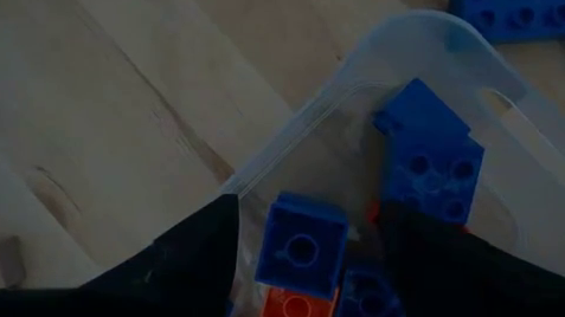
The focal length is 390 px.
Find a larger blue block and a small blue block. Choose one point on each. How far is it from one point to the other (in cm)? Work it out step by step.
Larger blue block: pixel (525, 1), depth ≈ 16.9 cm
Small blue block: pixel (306, 224), depth ≈ 15.6 cm
Offset across the image ≈ 13.7 cm
Depth offset = 16.9 − 15.6 = 1.3 cm
Total distance = √(offset across the image² + depth offset²) = √(13.7² + 1.3²) = 13.8 cm
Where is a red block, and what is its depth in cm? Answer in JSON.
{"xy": [295, 315], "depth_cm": 17.7}
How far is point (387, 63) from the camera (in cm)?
19.4
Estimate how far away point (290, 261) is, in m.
0.155
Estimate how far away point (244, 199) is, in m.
0.203
